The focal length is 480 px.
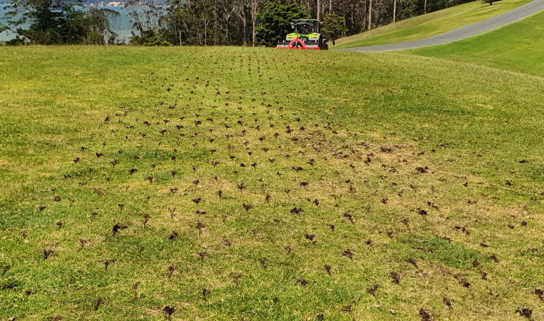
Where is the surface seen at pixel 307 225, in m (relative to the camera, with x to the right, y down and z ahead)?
(0.45, 0.82, 6.10)

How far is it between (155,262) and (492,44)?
3391 cm

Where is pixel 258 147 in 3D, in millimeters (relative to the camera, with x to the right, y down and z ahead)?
(-256, -260, 9257)

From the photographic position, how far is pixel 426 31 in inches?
1850

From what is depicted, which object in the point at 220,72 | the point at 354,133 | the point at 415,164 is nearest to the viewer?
the point at 415,164

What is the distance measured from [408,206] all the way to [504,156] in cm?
349

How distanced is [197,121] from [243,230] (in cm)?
540

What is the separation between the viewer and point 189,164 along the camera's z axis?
26.6 ft

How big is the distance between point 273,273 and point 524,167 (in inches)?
229

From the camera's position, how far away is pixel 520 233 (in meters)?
6.09

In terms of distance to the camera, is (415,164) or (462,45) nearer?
(415,164)

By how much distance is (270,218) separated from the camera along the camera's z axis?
623 cm

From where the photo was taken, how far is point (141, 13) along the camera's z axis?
3029 inches

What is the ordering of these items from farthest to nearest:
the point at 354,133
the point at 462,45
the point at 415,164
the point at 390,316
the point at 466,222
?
the point at 462,45 → the point at 354,133 → the point at 415,164 → the point at 466,222 → the point at 390,316

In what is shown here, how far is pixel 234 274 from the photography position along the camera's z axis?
4924mm

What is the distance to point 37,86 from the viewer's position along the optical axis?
43.9ft

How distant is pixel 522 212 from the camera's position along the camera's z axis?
22.0 ft

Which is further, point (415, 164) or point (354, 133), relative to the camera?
point (354, 133)

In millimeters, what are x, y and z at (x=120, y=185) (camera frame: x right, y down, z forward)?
(-2193, 354, 7012)

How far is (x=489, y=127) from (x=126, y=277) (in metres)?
9.37

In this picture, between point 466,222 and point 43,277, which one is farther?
point 466,222

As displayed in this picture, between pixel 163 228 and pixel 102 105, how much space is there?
6.95m

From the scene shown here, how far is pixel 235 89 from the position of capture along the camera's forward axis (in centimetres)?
1461
